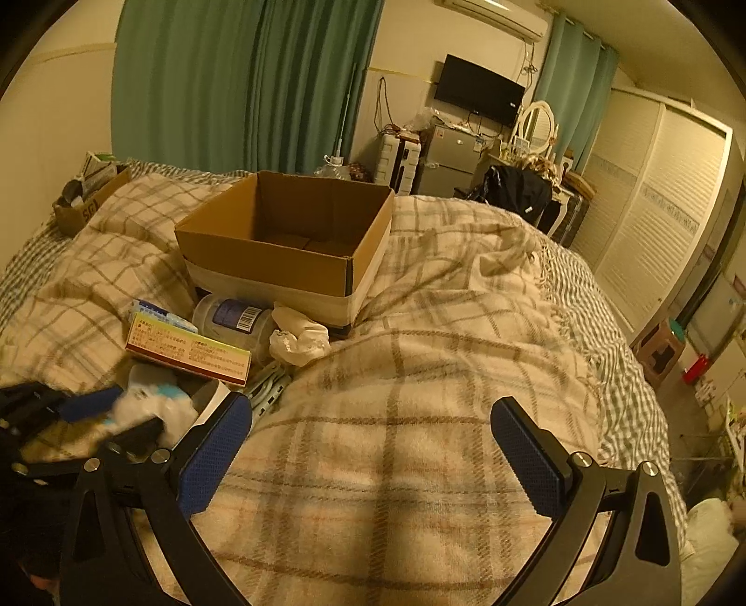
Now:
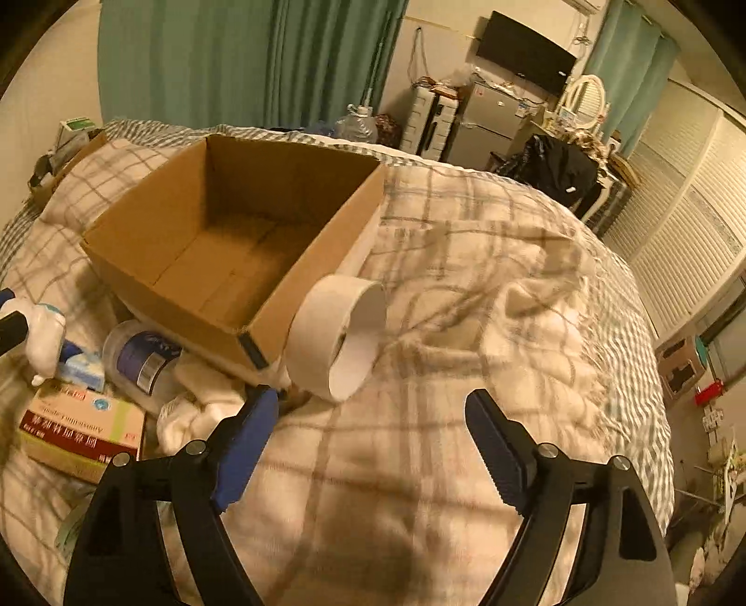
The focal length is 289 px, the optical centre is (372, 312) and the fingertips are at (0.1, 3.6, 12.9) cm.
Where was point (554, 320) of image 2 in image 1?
[514, 278]
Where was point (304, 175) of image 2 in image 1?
[335, 200]
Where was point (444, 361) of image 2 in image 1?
[448, 295]
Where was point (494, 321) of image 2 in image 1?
[474, 275]
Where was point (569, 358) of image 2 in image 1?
[530, 297]
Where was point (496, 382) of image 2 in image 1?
[482, 302]
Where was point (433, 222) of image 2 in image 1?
[422, 231]
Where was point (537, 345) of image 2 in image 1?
[506, 291]
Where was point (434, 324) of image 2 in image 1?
[437, 282]
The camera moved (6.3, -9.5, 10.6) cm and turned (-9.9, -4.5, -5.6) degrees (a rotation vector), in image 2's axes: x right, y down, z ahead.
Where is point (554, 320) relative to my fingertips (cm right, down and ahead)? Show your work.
Same point in image 1: (514, 278)
Lens distortion: too large to triangulate
Estimated depth ≈ 22.7 cm
Right of the camera ≈ 16.7 cm
Down from the camera ≈ 0.7 cm
Offset = (right, down, depth) - fingertips = (16.7, 0.7, 22.7) - (0.1, 3.6, 12.9) = (16.6, -2.9, 9.8) cm
Would the fingertips close on that exact spot? no
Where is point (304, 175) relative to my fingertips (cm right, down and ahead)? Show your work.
Same point in image 1: (335, 200)
Lens distortion: too large to triangulate
Estimated depth ≈ 25.2 cm
Right of the camera ≈ -6.6 cm
Down from the camera ≈ -13.4 cm
Offset = (right, down, depth) - fingertips = (-6.6, -13.4, 25.2) - (0.1, 3.6, 12.9) = (-6.7, -17.0, 12.3) cm
Would the fingertips close on that exact spot? no
